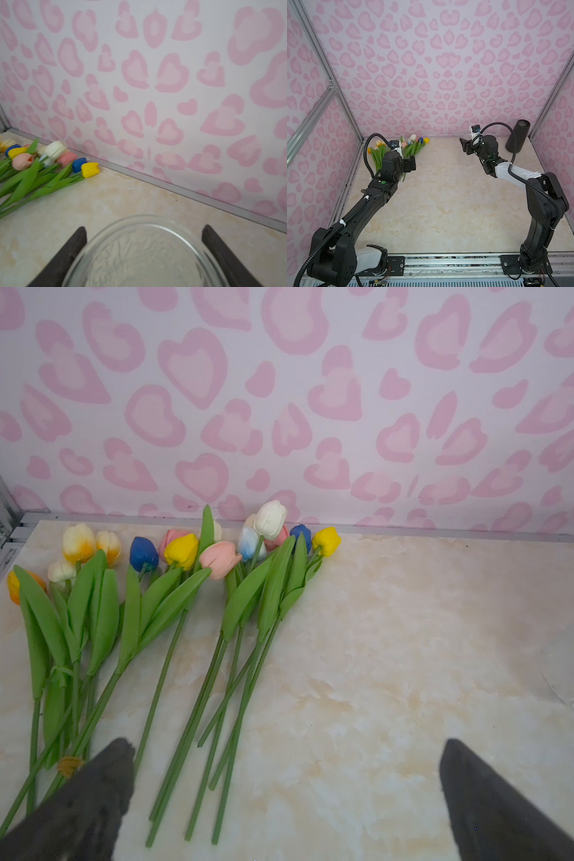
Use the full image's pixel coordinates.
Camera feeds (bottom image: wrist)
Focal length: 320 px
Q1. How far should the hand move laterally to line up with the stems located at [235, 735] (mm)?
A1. Left 41 millimetres

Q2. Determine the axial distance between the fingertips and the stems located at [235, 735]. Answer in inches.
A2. 5.5 inches

